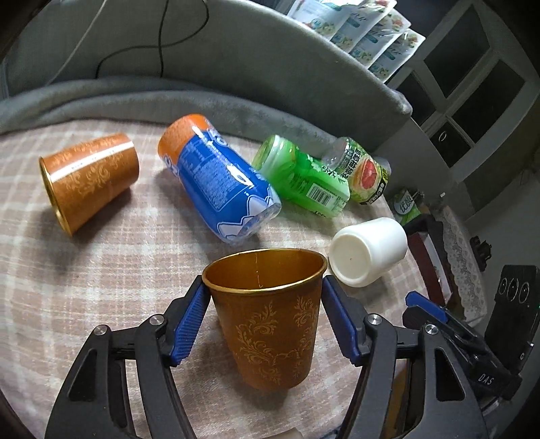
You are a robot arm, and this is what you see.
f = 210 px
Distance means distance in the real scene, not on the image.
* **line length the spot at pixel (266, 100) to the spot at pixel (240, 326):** 32 centimetres
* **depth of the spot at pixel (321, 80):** 27 centimetres
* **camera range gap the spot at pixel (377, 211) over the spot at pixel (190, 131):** 21 centimetres
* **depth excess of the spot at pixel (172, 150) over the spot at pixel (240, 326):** 7 centimetres
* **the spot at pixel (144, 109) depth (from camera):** 21 centimetres
